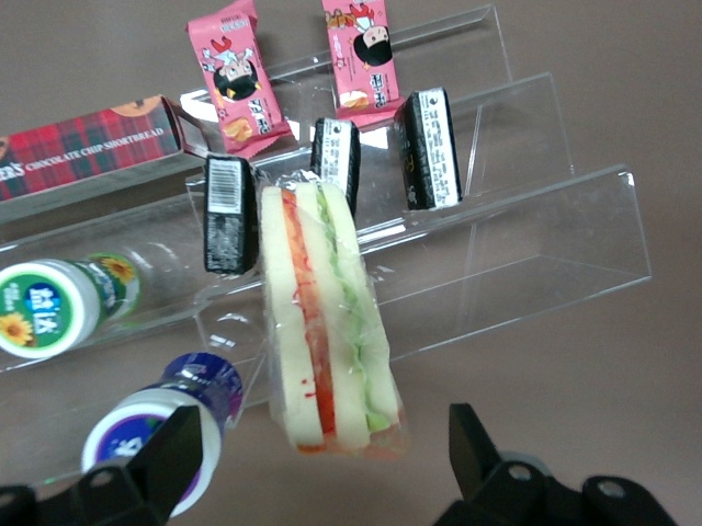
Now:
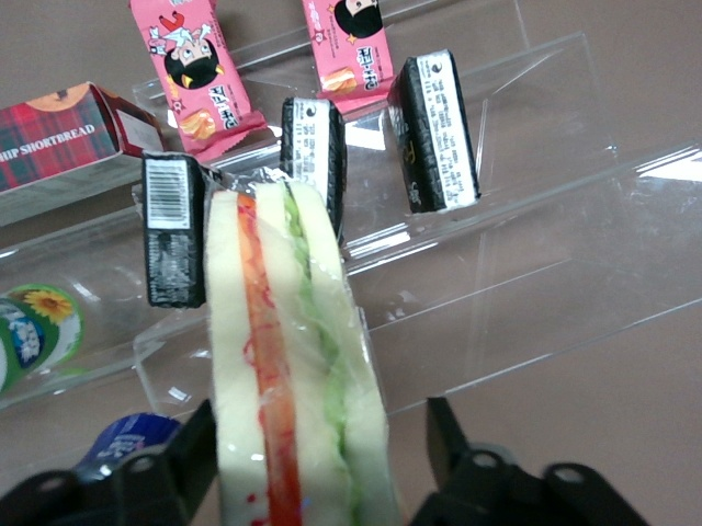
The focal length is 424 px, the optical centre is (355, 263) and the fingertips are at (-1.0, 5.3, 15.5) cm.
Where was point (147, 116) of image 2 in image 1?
[193, 118]
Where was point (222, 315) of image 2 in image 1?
[276, 273]
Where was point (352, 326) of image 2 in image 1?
[366, 286]
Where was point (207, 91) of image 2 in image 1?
[247, 102]
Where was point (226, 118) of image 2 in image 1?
[261, 125]
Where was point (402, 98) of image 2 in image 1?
[405, 121]
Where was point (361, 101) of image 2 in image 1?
[371, 116]
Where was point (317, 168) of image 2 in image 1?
[340, 172]
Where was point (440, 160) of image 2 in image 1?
[432, 170]
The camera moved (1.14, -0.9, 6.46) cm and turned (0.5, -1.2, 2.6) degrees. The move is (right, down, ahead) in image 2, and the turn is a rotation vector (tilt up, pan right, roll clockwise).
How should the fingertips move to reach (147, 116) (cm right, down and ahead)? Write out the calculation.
Match in image 1: (193, 118)
Lens distortion: small
Without the rotation = (193, 118) rotated by (-0.5, 1.2, -2.6) degrees = (197, 130)
Parallax in x = 197 − 147 = 50 px
Pixels from centre = 197 − 355 = -158 px
Depth = (focal length × move right − pixels from centre × move ahead) / parallax = (424 × 1.14 − (-158) × 6.46) / 50 = (483.36 − (-1020.68)) / 50 = 1504.04 / 50 = 30.1 cm
Right of the camera ≈ -14.9 cm
Down from the camera ≈ -10.5 cm
From the fingertips = (right, down, depth) − fingertips = (-14.9, -10.5, 30.1) − (-1.0, 5.3, 15.5) = (-13.9, -15.8, 14.6) cm
Between the fingers? no
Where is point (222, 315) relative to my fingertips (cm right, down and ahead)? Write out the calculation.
Match in image 1: (276, 273)
Lens distortion: small
Without the rotation = (276, 273) rotated by (-0.5, 1.2, -2.6) degrees = (286, 280)
Parallax in x = 286 − 222 = 64 px
Pixels from centre = 286 − 355 = -69 px
Depth = (focal length × move right − pixels from centre × move ahead) / parallax = (424 × 1.14 − (-69) × 6.46) / 64 = (483.36 − (-445.74)) / 64 = 929.1 / 64 = 14.5 cm
Right of the camera = (x − centre x) × depth / focal length = (222 − 355) × 14.5 / 424 = -4.5 cm
Down from the camera = (y − centre y) × depth / focal length = (315 − 263) × 14.5 / 424 = 1.8 cm
From the fingertips = (right, down, depth) − fingertips = (-4.5, 1.8, 14.5) − (-1.0, 5.3, 15.5) = (-3.5, -3.5, -1.0) cm
Between the fingers? no
